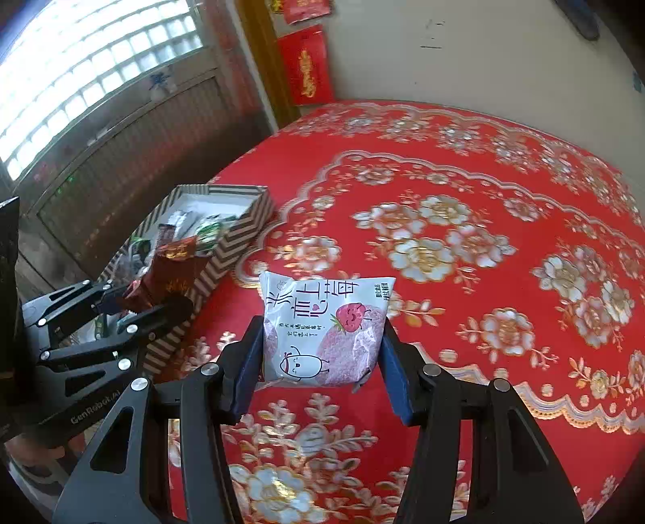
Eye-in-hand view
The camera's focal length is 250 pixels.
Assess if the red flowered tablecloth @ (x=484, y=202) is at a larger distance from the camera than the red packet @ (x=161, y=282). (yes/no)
Yes.
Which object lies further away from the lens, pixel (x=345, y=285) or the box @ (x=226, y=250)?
The box @ (x=226, y=250).
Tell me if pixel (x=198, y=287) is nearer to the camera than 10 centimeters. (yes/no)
No.
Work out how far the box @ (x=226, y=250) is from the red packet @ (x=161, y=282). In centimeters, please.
12.1 centimeters.
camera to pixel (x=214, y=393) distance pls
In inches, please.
2.6 inches.
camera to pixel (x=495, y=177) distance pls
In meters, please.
0.263 meters.
